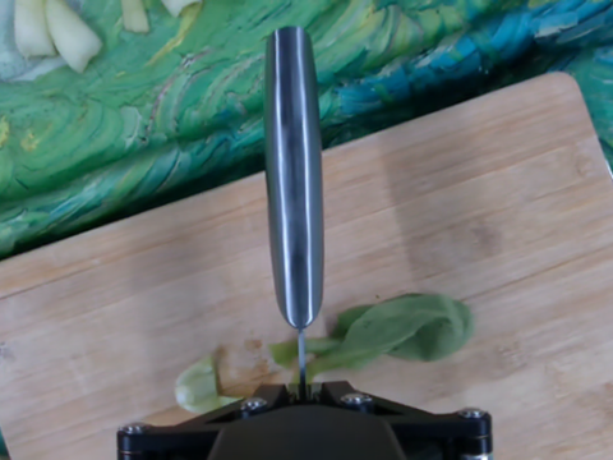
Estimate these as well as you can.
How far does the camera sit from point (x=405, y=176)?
0.292 m
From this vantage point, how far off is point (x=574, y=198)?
0.292 m
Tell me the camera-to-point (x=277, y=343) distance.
0.287 m
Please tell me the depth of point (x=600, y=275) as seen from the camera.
0.290 m
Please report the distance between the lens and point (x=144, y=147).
0.305 m
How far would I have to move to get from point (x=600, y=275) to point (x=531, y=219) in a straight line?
0.045 m
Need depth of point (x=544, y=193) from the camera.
0.292 m
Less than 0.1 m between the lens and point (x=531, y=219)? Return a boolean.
false
